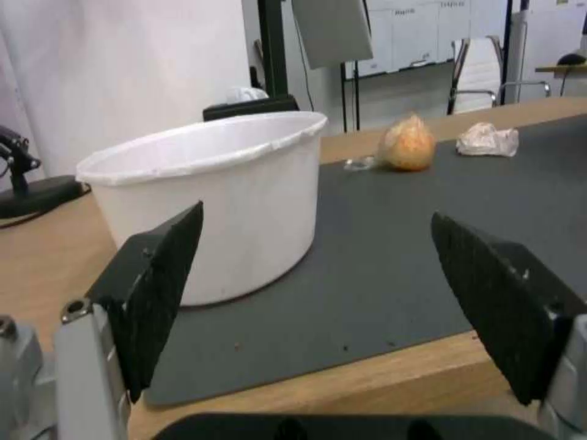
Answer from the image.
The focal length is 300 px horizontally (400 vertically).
Distance (the spot at pixel 128,200, the spot at pixel 454,307) (centimetres)	22.7
more distant of the spot at pixel 570,42 / the crumpled white tissue located at 487,139	spot at pixel 570,42
3D dist the spot at pixel 570,42 to the crumpled white tissue located at 487,139 (centimetres)	355.1
the spot at pixel 441,53 vs the spot at pixel 454,307 nearer	spot at pixel 454,307
the spot at pixel 401,32 depth value (centimetres)	275.8
the spot at pixel 401,32 / the spot at pixel 441,53 distance (centimetres)	44.8
